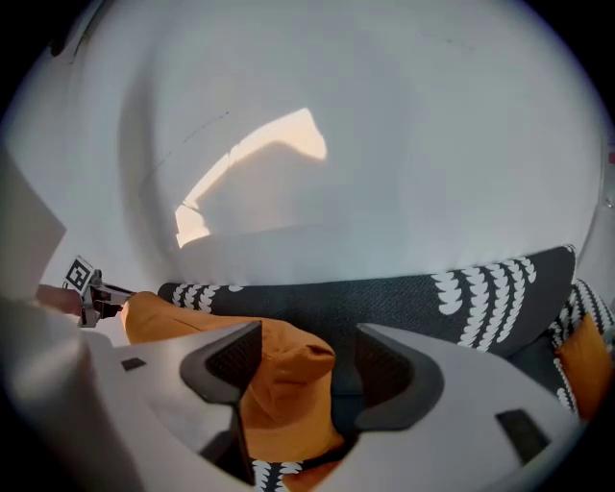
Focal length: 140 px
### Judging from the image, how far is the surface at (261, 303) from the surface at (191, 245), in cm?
around 17.2 centimeters

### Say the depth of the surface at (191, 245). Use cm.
around 22.7 centimeters

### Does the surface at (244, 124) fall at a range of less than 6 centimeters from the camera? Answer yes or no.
no

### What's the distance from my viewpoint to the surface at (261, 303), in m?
around 0.205 meters

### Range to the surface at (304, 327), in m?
around 0.175 meters

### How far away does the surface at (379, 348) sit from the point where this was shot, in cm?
around 7.1 centimeters

